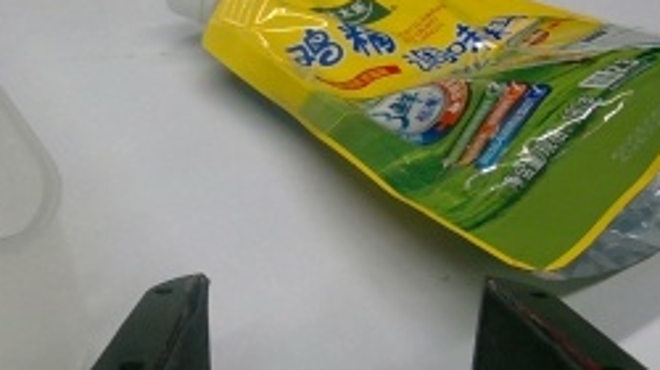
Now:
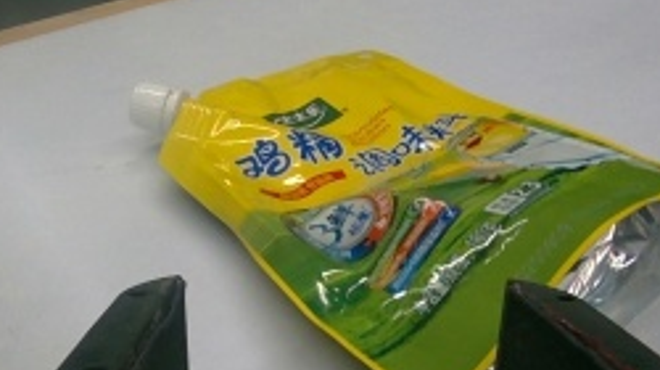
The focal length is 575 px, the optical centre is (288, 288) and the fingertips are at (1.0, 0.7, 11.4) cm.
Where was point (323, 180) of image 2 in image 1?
[378, 74]
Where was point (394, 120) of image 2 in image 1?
[447, 18]
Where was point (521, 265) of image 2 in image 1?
[626, 136]
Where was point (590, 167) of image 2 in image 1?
out of view
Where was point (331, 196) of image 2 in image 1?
[390, 87]
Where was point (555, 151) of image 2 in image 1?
[642, 37]
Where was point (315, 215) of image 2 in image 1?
[376, 104]
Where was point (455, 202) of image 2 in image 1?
[541, 81]
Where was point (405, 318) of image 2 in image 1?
[495, 193]
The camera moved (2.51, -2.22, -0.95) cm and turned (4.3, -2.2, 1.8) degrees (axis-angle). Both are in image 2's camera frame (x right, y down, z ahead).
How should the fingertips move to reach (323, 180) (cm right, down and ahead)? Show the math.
In image 1: (378, 74)
Lens distortion: small
Without the rotation = (378, 74) rotated by (-4.3, 2.2, -1.8) degrees = (392, 118)
Shift in x = 392 - 323 = 69 px
Pixels from centre = 392 - 288 = 104 px
Depth = (focal length × move right - pixels from centre × move ahead) / shift = (575 × 2.51 - 104 × (-0.95)) / 69 = (1443.25 - (-98.8)) / 69 = 1542.05 / 69 = 22.3 cm
Right of the camera = (x - centre x) × depth / focal length = (323 - 288) × 22.3 / 575 = 1.4 cm
Down from the camera = (y - centre y) × depth / focal length = (180 - 288) × 22.3 / 575 = -4.2 cm
From the fingertips = (right, down, depth) - fingertips = (1.4, -4.2, 22.3) - (1.0, 0.7, 11.4) = (0.4, -4.9, 10.9) cm
Between the fingers? no
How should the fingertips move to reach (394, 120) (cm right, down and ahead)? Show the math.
In image 1: (447, 18)
Lens distortion: small
Without the rotation = (447, 18) rotated by (-4.3, 2.2, -1.8) degrees = (458, 61)
Shift in x = 458 - 394 = 64 px
Pixels from centre = 458 - 288 = 170 px
Depth = (focal length × move right - pixels from centre × move ahead) / shift = (575 × 2.51 - 170 × (-0.95)) / 64 = (1443.25 - (-161.5)) / 64 = 1604.75 / 64 = 25.1 cm
Right of the camera = (x - centre x) × depth / focal length = (394 - 288) × 25.1 / 575 = 4.6 cm
Down from the camera = (y - centre y) × depth / focal length = (120 - 288) × 25.1 / 575 = -7.3 cm
From the fingertips = (right, down, depth) - fingertips = (4.6, -7.3, 25.1) - (1.0, 0.7, 11.4) = (3.6, -8.0, 13.7) cm
Between the fingers? no
